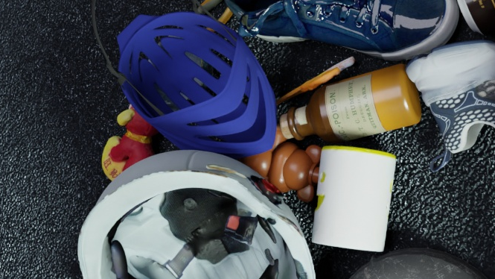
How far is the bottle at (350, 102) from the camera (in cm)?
76.6
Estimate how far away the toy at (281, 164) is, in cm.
82.7
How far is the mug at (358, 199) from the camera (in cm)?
74.9
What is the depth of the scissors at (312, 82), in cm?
83.1
